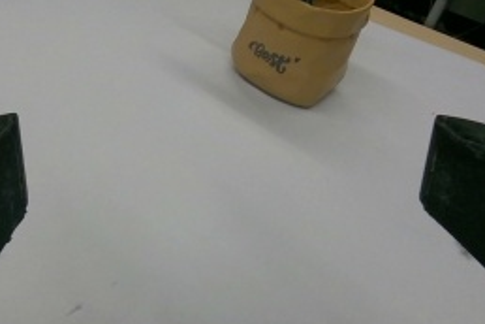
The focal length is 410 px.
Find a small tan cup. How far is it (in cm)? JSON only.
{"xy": [297, 36], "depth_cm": 25.9}
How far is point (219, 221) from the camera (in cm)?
21.2
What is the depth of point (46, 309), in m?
0.17
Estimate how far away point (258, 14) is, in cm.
27.6
